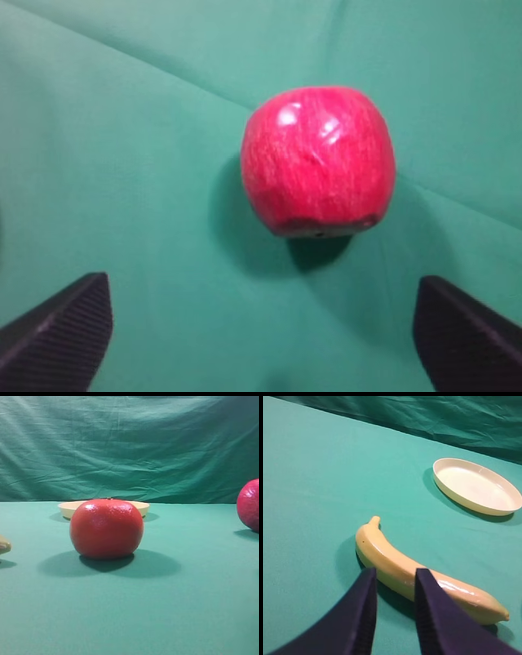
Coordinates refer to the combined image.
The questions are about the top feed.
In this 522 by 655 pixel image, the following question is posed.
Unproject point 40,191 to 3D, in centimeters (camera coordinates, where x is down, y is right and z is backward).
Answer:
(0.1, -13.7, -25.4)

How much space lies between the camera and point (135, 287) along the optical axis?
24.0 centimetres

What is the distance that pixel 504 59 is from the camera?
24.8 centimetres

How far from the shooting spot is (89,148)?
0.26 metres

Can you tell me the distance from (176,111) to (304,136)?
115 mm

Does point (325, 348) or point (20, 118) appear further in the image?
point (20, 118)

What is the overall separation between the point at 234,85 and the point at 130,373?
0.599ft

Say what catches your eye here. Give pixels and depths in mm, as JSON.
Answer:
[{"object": "apple", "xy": [319, 161], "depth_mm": 168}]

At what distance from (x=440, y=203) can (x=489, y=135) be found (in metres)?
0.05

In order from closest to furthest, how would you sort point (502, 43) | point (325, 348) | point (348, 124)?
point (348, 124), point (325, 348), point (502, 43)

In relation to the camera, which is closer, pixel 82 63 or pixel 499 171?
pixel 499 171

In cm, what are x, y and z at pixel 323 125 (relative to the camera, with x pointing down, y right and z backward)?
(-2.7, 2.7, -17.1)

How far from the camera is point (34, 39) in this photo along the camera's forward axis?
0.27 metres

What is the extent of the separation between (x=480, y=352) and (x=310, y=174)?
9.5 cm

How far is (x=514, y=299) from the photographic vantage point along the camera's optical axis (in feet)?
0.73

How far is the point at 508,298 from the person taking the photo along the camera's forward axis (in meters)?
0.22

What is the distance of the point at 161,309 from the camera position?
23.7 centimetres

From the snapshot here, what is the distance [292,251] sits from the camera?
237mm
